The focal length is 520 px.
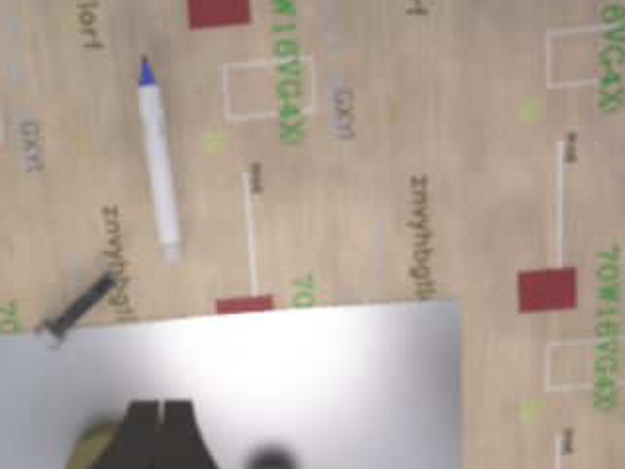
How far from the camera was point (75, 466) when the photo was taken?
13.13 inches

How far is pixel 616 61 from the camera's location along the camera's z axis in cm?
39.6

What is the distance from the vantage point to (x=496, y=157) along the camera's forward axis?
388 millimetres

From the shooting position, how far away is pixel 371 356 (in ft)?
1.268

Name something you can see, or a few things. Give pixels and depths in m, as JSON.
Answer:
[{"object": "marker", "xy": [159, 165], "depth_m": 0.328}, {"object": "bolt", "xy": [73, 312], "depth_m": 0.326}]

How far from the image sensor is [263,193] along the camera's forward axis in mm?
359

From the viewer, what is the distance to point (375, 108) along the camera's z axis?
1.205 ft

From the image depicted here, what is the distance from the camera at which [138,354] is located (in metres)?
0.352

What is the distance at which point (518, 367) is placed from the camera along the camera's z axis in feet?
1.348
